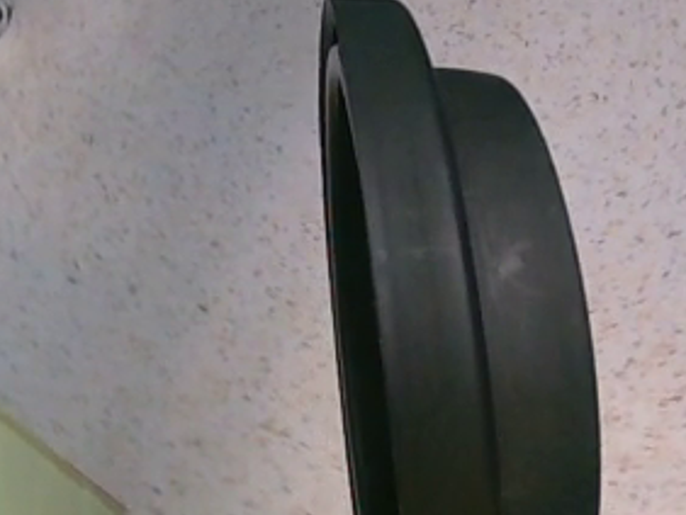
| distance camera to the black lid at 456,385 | 3.1 inches |
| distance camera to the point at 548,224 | 3.7 inches |
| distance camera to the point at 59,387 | 16.7 inches |
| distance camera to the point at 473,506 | 3.1 inches |
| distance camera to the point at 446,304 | 3.1 inches |
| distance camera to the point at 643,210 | 16.3 inches |
